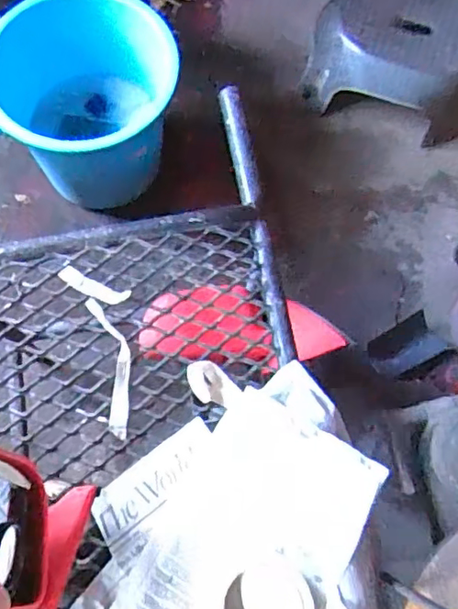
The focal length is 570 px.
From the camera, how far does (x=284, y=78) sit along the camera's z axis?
142.9 cm

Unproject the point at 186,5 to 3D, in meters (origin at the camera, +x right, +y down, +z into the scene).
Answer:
(-0.118, -0.834, 1.563)

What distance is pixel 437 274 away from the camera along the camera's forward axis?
1.290 m

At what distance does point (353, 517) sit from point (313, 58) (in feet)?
3.610

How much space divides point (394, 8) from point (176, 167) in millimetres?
609

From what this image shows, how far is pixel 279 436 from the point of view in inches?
25.12

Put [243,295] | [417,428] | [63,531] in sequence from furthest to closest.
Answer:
[417,428], [243,295], [63,531]

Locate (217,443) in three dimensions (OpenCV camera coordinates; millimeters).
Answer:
(-13, 154, 634)

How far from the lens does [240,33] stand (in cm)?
158.4

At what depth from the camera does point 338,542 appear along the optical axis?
61.7 centimetres

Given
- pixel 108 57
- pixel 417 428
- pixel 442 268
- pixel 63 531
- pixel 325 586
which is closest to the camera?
pixel 63 531

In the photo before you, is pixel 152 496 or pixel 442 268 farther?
pixel 442 268

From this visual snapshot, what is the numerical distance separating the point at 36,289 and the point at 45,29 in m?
0.706

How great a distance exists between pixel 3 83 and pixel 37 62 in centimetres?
10.2

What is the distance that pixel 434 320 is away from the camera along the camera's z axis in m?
1.233

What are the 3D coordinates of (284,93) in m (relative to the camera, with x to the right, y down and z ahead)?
(0.138, -0.535, 1.440)

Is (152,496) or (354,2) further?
(354,2)

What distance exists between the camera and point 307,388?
2.185ft

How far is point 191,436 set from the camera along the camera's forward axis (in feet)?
2.079

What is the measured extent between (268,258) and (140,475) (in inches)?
12.11

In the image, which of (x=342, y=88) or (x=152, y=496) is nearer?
(x=152, y=496)

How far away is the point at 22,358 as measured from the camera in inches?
26.00

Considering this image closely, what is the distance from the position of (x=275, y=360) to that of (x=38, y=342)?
0.934 feet
